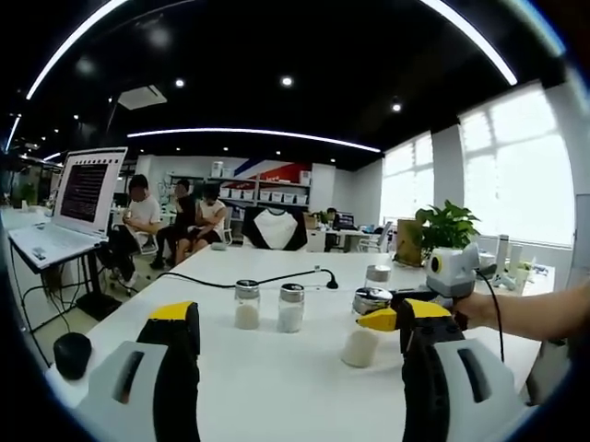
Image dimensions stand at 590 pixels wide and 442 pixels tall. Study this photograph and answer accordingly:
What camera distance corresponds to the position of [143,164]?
4.36 metres

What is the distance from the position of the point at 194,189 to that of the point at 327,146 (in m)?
3.38

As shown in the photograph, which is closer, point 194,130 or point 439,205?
point 439,205

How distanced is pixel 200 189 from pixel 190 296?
11.909 ft

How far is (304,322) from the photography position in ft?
1.17

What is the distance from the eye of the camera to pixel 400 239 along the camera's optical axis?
3.250ft

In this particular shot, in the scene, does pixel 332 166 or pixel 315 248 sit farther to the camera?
pixel 332 166

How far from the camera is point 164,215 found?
274.6 centimetres

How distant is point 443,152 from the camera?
225.3 cm

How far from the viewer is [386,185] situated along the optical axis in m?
4.04

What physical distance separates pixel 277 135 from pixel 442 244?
435.4 centimetres

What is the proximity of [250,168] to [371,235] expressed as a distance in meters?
3.66

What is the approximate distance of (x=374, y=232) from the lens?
11.173 feet

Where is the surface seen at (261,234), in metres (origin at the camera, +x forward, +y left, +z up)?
(1.272, 0.269, -0.103)

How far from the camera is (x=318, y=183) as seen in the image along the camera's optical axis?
5245mm

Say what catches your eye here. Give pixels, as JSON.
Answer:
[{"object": "black cable", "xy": [277, 276]}, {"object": "stand", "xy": [92, 276]}]

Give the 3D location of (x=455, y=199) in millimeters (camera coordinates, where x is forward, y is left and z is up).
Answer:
(2063, -2150, 273)

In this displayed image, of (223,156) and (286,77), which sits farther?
(223,156)
